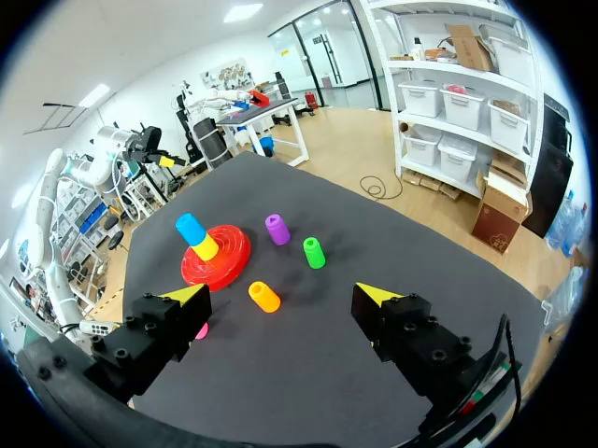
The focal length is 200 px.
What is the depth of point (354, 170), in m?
1.705
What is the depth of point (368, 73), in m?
2.354
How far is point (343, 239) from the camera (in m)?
0.350
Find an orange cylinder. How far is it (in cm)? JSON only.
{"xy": [266, 299], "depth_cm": 26.6}
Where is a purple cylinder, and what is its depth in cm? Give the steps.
Position in the image: (275, 224)
Opposite edges: (270, 215), (284, 243)
Apparent span = √((284 - 270)² + (243 - 215)²) = 31 px
True span ≈ 6.2 cm
Depth = focal length · true span / apparent span = 200 · 6.2 / 31 = 40.0 cm
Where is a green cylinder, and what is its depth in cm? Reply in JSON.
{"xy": [316, 260], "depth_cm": 31.3}
